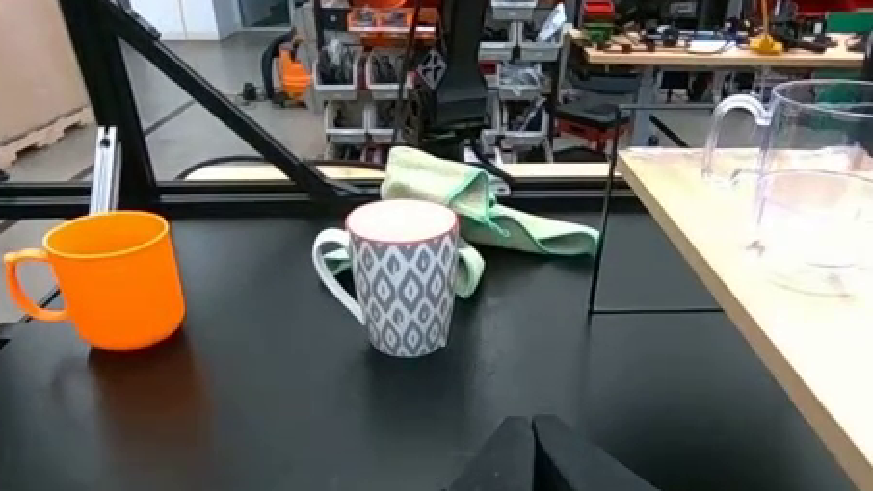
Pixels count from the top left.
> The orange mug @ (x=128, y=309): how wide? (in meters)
0.13
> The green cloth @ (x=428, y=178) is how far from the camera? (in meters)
0.62
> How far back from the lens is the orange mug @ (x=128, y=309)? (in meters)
0.47
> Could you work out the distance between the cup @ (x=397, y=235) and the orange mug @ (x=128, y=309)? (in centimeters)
22
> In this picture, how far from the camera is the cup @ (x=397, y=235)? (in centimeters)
45
